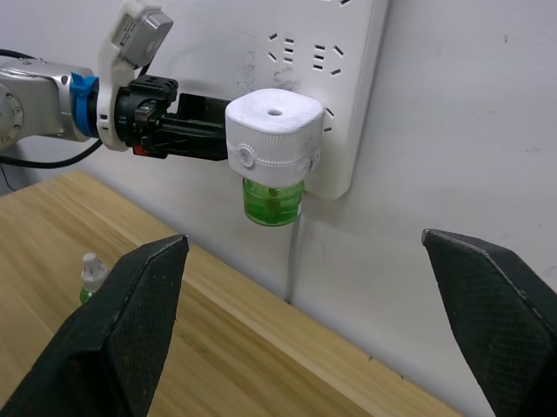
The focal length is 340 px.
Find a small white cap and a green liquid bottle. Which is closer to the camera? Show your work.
Small white cap: at (273, 125), depth: about 19.0 cm
Green liquid bottle: at (271, 208), depth: about 23.3 cm
Compare the depths: 19.0 < 23.3
Answer: small white cap
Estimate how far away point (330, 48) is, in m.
0.22
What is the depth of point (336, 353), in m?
0.35
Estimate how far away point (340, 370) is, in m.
0.34
